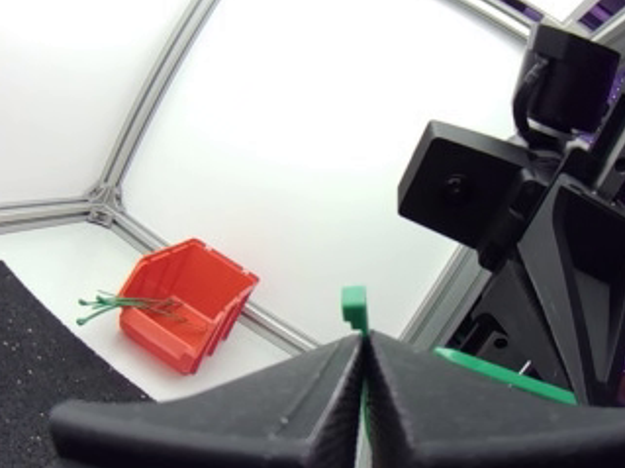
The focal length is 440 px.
* **real distance the point at (124, 102) to the point at (535, 239):** 89 cm.
* **the point at (535, 239) depth value:** 15 cm.
* **Distance (the point at (122, 245), the point at (404, 392)):** 91 cm.
* **dist the point at (269, 108) to the point at (555, 132):** 69 cm.
* **sensor-to-point at (77, 159) distance:** 80 cm.
* **estimated depth of the point at (555, 132):** 21 cm.
* **the point at (404, 392) depth from viewpoint:** 6 cm.
